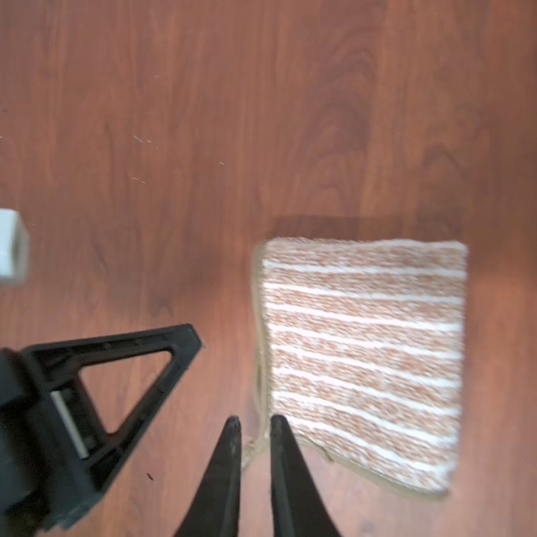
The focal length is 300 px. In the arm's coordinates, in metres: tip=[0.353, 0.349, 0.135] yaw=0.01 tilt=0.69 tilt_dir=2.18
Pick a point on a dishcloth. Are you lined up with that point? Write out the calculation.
Dishcloth: at (359, 308)
Where the gripper would land if lowered vertically: (266, 437)
Error right in the picture ≈ 0.014 m
Error up in the picture ≈ 0.036 m
Picture right, in the arm's axes = (cos(yaw), sin(yaw)) = (cos(0.01), sin(0.01)) = (1.000, 0.010)
Picture up, in the arm's axes = (-sin(yaw), cos(yaw)) = (-0.010, 1.000)
Move = error right × picture right + error up × picture up = 0.014 × (1.000, 0.010) + 0.036 × (-0.010, 1.000) = (0.014, 0.036) m
Goal = tip + move = (0.353, 0.349) + (0.014, 0.036) = (0.367, 0.385) m
Length of the move = √(0.014² + 0.036²) = 0.039 m
Lined up (within 0.02 m)? 0.039 ≥ 0.02, so no
